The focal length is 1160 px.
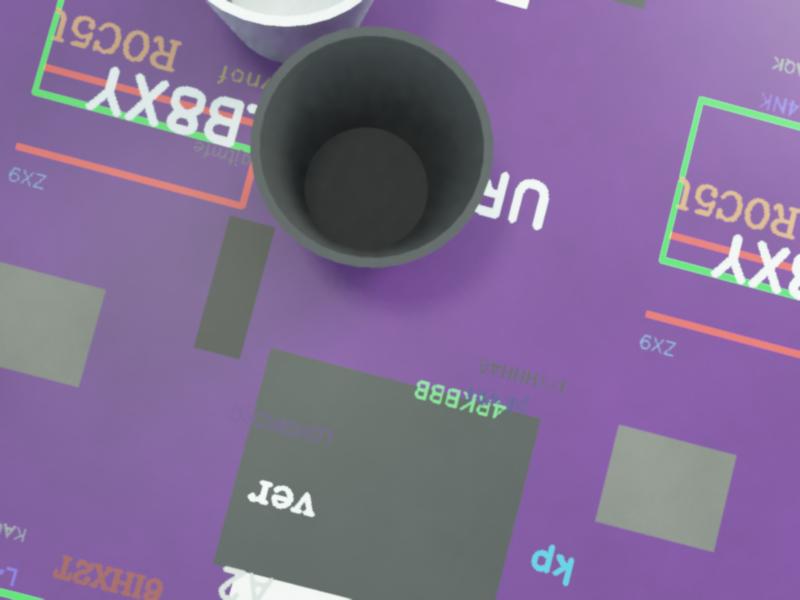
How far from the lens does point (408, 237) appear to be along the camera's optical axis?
0.431 m

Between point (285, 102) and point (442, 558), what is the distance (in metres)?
0.183

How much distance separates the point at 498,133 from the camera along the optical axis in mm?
454

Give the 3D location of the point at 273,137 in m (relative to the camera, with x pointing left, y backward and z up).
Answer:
(0.041, -0.380, 0.053)

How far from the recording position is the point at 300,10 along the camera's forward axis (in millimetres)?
449

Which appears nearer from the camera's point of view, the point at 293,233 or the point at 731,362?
the point at 293,233

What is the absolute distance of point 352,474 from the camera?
44.3 cm

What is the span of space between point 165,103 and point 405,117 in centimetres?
9.5

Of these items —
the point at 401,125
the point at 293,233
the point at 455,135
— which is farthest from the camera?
the point at 401,125

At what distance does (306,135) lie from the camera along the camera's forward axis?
0.422 metres

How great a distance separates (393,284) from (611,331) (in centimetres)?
8.7

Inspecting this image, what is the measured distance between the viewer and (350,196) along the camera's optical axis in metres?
0.446

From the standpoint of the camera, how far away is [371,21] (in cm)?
45.4

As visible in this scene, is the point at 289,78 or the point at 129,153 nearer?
the point at 289,78

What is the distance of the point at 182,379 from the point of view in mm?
442

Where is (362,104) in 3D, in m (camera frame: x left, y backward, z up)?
(0.014, -0.424, 0.071)

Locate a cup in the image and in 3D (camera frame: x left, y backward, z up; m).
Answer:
(371, 147), at (0.011, -0.447, 0.059)

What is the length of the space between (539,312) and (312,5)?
148 mm
